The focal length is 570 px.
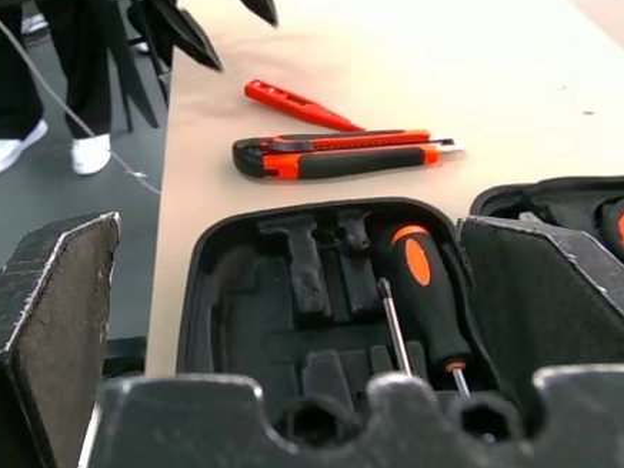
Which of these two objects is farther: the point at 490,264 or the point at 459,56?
the point at 459,56

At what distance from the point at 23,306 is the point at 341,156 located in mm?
328

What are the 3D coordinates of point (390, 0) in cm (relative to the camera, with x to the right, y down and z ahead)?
(8.2, -24.4, 59.4)

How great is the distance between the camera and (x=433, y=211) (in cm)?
31.4

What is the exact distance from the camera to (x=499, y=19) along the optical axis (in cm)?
55.1

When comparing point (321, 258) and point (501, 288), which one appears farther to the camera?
point (321, 258)

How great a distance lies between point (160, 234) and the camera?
0.35 metres

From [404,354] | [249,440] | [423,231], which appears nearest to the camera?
[249,440]

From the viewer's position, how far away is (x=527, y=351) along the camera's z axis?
8.5 centimetres

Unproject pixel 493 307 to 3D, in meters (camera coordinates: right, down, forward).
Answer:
(0.029, 0.012, 0.096)

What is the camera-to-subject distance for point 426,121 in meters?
0.43

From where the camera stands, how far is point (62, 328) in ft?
0.23

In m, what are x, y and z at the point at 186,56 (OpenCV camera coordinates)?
(-0.114, -0.163, 0.505)

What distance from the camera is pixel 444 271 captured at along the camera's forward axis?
0.947 ft

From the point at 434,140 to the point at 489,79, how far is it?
0.11 meters

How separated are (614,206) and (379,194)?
0.13 meters

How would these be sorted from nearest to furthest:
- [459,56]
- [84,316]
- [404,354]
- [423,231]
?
1. [84,316]
2. [404,354]
3. [423,231]
4. [459,56]

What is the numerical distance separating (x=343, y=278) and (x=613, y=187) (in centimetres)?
16.1

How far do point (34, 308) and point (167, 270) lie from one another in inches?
10.57

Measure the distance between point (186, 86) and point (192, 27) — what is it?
0.05 meters

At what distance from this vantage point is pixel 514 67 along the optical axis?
48.1cm

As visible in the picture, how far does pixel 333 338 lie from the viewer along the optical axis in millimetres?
281

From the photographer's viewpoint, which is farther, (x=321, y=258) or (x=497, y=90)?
(x=497, y=90)
